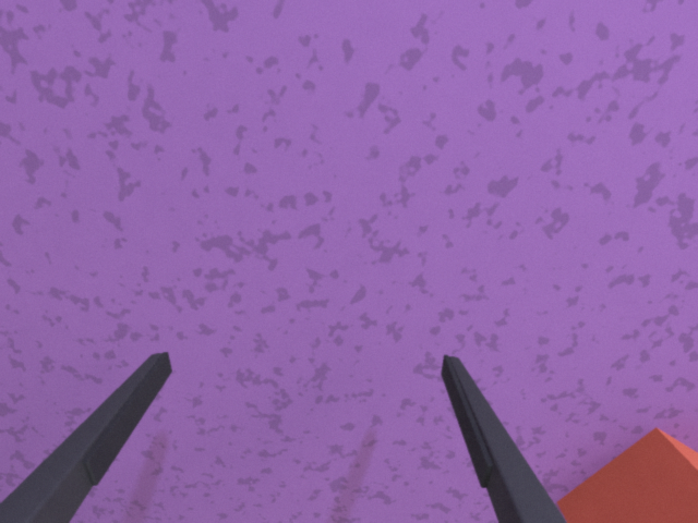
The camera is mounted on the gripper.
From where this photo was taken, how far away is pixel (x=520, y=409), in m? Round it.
That's 0.15 m.
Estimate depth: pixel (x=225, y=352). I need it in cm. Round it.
That's 14 cm.
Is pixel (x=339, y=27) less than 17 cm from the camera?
Yes.
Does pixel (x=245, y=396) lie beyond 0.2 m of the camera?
No.
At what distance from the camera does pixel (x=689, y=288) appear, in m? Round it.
That's 0.13 m.
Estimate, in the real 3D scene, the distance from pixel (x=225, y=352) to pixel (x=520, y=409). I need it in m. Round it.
Roughly 0.12 m in a straight line.
